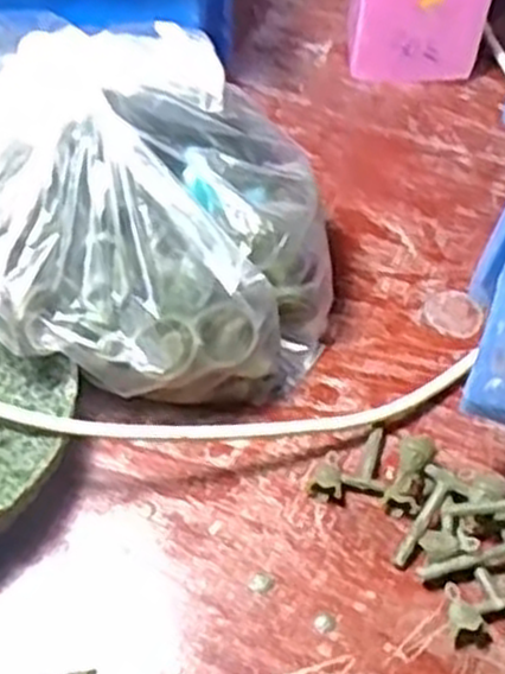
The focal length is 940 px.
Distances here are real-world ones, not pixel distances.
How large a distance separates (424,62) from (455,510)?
0.199 meters

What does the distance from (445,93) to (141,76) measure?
160mm

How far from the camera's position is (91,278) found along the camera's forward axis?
0.903ft

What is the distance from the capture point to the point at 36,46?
0.269 m

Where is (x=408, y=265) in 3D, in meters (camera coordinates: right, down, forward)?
(0.055, -0.025, 0.340)

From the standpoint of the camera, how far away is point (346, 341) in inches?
12.55

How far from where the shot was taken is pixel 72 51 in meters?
0.274

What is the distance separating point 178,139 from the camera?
28.9cm

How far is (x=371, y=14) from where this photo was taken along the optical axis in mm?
373

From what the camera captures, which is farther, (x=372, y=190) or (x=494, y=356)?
(x=372, y=190)

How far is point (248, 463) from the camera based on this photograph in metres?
0.289

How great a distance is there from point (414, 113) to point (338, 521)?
18.5 centimetres

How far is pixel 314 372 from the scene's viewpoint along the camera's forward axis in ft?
1.019

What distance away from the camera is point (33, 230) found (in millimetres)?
264

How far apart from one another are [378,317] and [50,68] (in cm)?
13.4

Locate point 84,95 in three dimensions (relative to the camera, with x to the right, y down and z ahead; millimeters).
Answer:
(-48, -69, 272)

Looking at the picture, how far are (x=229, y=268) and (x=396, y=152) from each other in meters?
0.129

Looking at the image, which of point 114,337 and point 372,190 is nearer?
point 114,337

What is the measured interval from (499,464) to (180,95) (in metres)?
0.148

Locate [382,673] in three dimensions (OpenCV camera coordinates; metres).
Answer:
(0.035, 0.092, 0.252)
